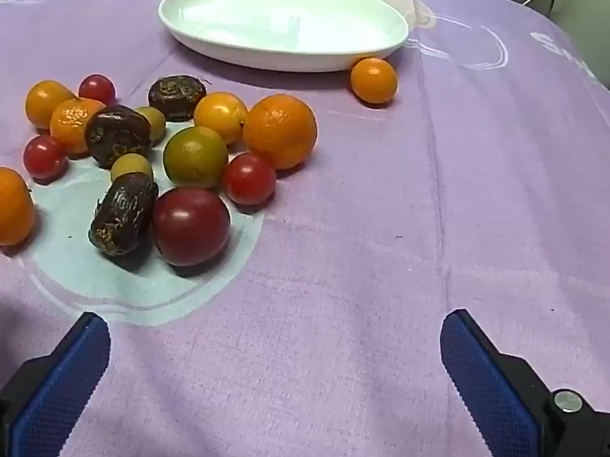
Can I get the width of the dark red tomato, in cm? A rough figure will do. 4 cm.
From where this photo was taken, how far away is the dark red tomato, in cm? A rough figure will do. 18 cm.
